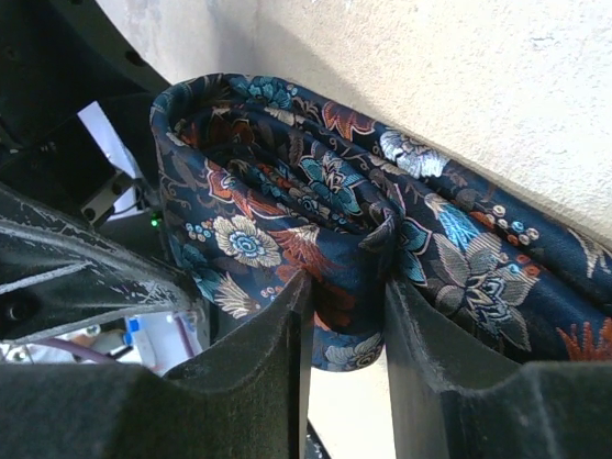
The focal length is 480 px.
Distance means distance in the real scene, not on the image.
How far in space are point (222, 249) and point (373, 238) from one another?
55mm

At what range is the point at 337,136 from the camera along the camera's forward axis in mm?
153

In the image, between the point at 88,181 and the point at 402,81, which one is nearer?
the point at 402,81

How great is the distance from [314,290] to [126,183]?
15.0 centimetres

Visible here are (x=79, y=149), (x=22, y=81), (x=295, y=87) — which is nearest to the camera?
(x=295, y=87)

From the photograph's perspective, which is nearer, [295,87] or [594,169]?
[594,169]

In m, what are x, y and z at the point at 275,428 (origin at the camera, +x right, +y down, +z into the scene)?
(-0.005, 0.031, 0.074)

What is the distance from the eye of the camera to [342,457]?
0.244 meters

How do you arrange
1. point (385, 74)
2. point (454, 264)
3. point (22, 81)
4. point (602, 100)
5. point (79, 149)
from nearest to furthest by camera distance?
point (602, 100)
point (454, 264)
point (385, 74)
point (22, 81)
point (79, 149)

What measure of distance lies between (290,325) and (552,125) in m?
0.068

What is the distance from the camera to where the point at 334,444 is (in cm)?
25.0

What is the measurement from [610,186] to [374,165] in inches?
2.60

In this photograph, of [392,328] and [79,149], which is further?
[79,149]

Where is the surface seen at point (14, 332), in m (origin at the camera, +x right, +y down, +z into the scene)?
(-0.107, 0.038, 0.186)

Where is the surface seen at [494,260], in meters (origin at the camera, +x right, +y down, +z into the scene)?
(0.043, 0.007, 0.104)

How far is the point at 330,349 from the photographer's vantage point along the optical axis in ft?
0.495

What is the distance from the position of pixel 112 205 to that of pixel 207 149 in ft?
0.327

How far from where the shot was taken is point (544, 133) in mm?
95

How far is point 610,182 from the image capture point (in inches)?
3.35

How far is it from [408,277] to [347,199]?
3.0cm

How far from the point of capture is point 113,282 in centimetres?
16.6

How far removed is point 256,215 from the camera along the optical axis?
140 millimetres

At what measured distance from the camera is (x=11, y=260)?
0.173m
